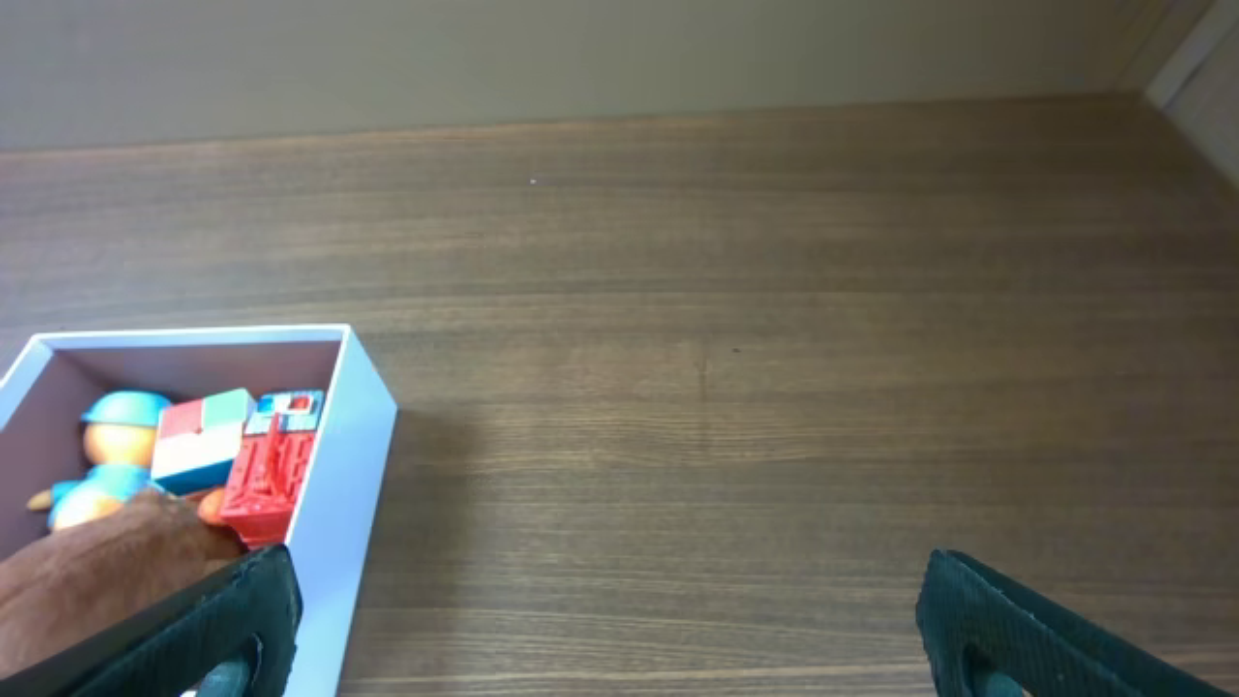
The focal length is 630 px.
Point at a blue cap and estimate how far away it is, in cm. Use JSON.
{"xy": [126, 407], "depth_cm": 38.3}
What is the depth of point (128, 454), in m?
0.38
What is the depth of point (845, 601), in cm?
34.8
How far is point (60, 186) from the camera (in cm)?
59.6
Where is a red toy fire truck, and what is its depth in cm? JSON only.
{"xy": [281, 426], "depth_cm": 34.9}
